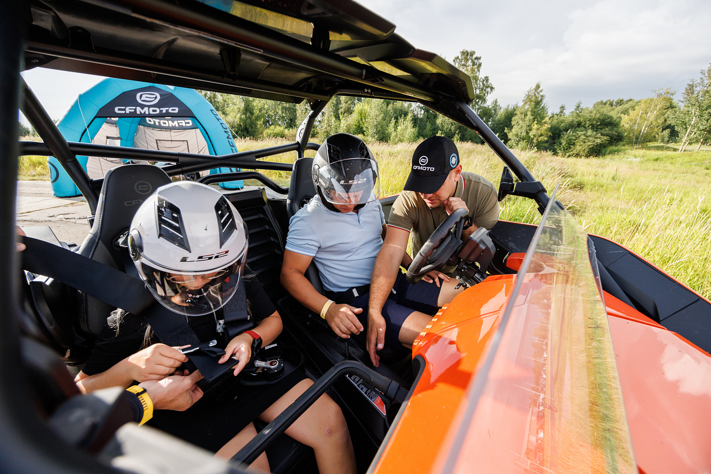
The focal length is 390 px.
Which object has the greater depth, the surface at (28, 250) or the black baseball cap?
the black baseball cap
depth of the black helmet near (345, 172) relative to the clear visor shield near (193, 287), how much more
39.4 centimetres
Let me know the depth of the white helmet near (189, 246).
86.2 centimetres
